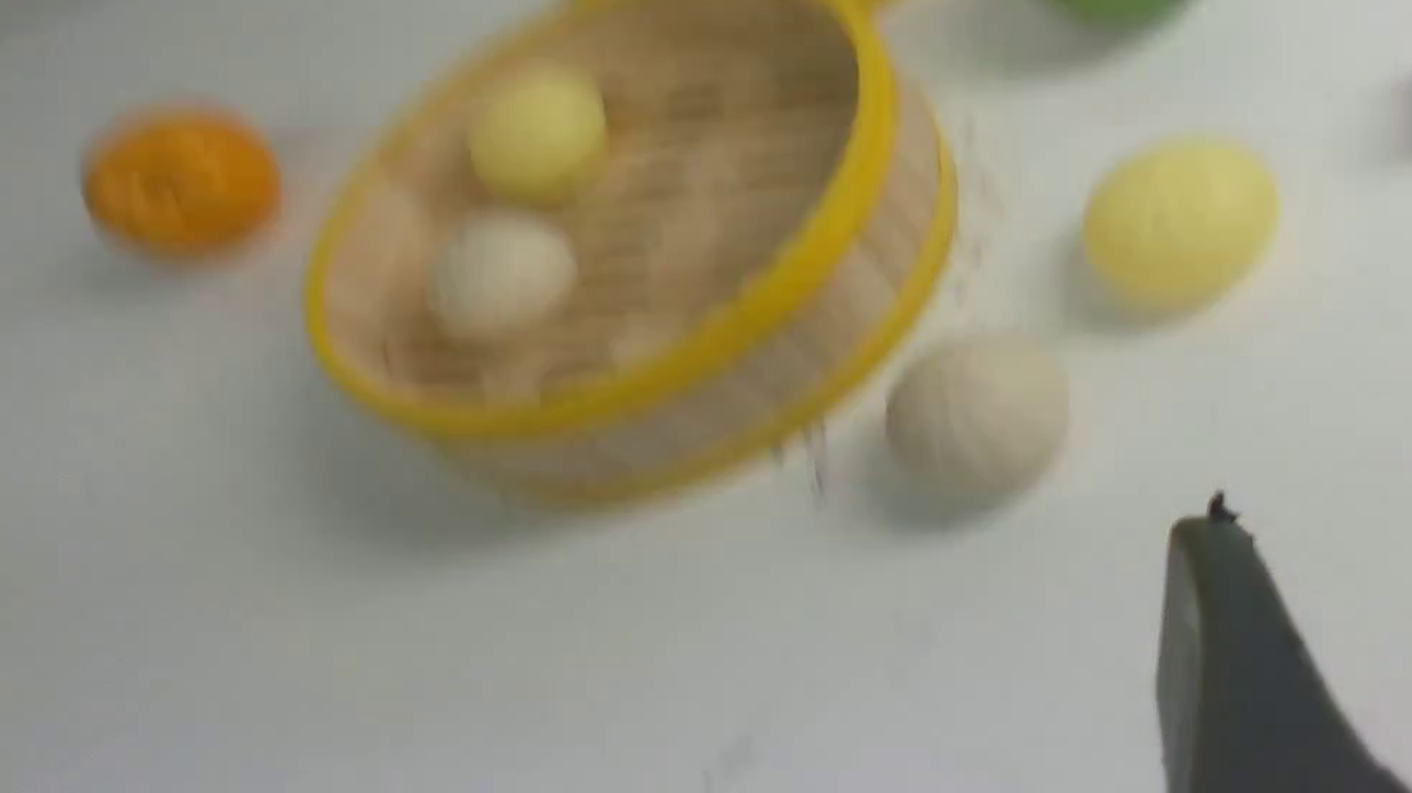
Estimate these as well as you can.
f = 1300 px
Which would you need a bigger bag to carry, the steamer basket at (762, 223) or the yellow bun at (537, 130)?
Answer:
the steamer basket
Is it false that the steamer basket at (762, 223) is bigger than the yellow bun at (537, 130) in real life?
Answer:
no
